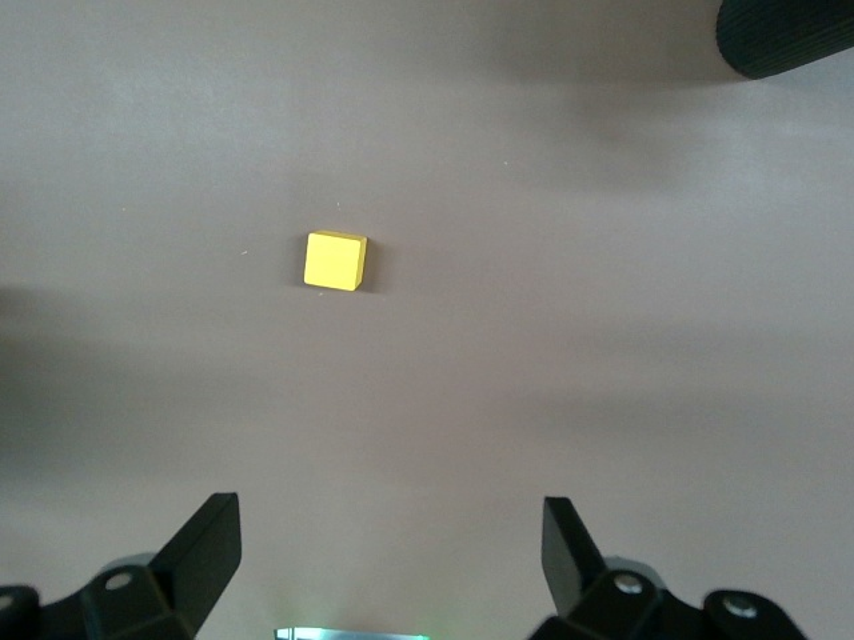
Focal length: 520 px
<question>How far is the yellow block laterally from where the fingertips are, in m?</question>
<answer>Seen from the wrist camera, the yellow block is offset from the fingertips by 0.07 meters to the left.</answer>
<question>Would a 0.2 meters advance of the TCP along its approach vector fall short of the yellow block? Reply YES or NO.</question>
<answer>YES</answer>
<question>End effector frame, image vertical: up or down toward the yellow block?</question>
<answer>To point right at the yellow block, the image-frame shift for the gripper is up.</answer>
